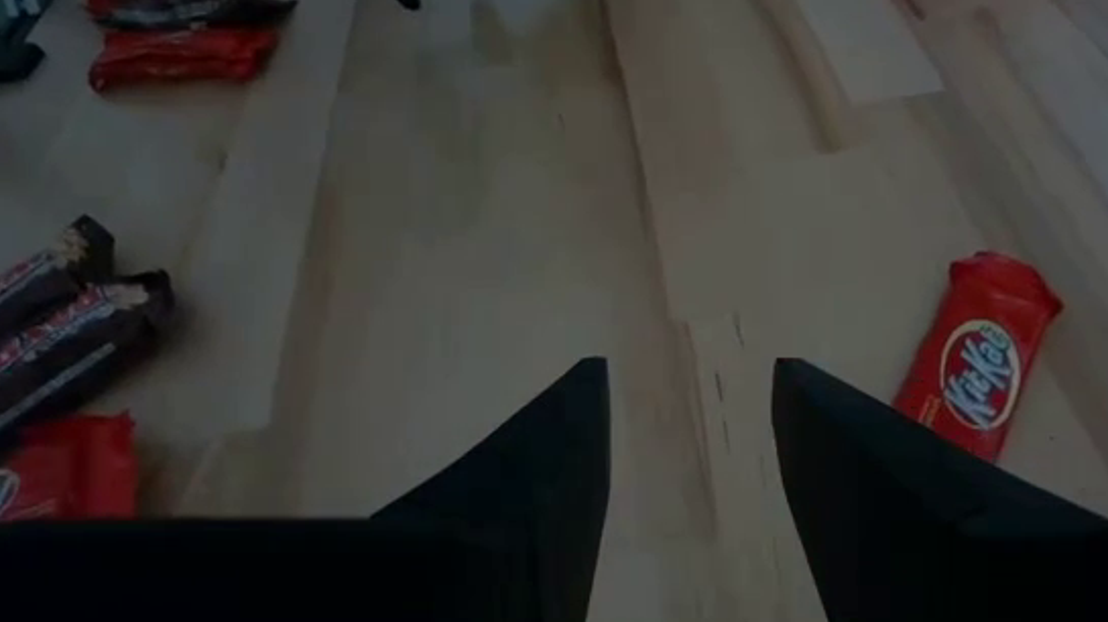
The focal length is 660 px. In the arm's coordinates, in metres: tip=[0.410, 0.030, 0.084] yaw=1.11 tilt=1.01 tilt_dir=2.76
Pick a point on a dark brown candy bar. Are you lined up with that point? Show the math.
Dark brown candy bar: pixel (49, 370)
Spot straight below the gripper: (716, 542)
Gap right in the picture ≈ -0.218 m
Gap up in the picture ≈ 0.055 m
Picture right, in the arm's axes = (cos(yaw), sin(yaw)) = (cos(1.11), sin(1.11)) = (0.445, 0.896)
Picture up, in the arm's axes = (-sin(yaw), cos(yaw)) = (-0.896, 0.445)
Move = gap right · picture right + gap up · picture up = -0.218 · (0.445, 0.896) + 0.055 · (-0.896, 0.445) = (-0.146, -0.171) m
New position = tip + move = (0.410, 0.030) + (-0.146, -0.171) = (0.264, -0.141) m
Distance to move = √((-0.146)² + (-0.171)²) = 0.225 m
Lined up (within 0.02 m)? 0.225 ≥ 0.02, so no
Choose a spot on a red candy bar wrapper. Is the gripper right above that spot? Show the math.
Red candy bar wrapper: pixel (970, 366)
Spot straight below the gripper: (716, 542)
Gap right in the picture ≈ 0.078 m
Gap up in the picture ≈ 0.045 m
Picture right, in the arm's axes = (cos(yaw), sin(yaw)) = (cos(1.11), sin(1.11)) = (0.445, 0.896)
Picture up, in the arm's axes = (-sin(yaw), cos(yaw)) = (-0.896, 0.445)
Move = gap right · picture right + gap up · picture up = 0.078 · (0.445, 0.896) + 0.045 · (-0.896, 0.445) = (-0.006, 0.090) m
New position = tip + move = (0.410, 0.030) + (-0.006, 0.090) = (0.404, 0.120) m
Distance to move = √((-0.006)² + 0.090²) = 0.090 m
Lined up (within 0.02 m)? 0.090 ≥ 0.02, so no
